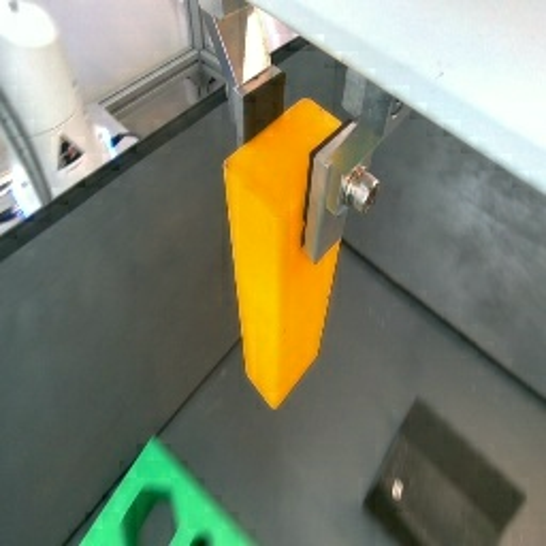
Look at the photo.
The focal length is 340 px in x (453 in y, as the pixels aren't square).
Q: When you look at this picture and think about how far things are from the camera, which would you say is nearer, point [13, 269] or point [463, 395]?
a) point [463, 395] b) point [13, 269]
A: b) point [13, 269]
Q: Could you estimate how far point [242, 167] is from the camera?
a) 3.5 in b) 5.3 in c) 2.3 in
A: b) 5.3 in
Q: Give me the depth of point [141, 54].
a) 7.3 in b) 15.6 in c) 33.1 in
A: c) 33.1 in
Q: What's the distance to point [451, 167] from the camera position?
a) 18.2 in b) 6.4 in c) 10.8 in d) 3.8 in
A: a) 18.2 in
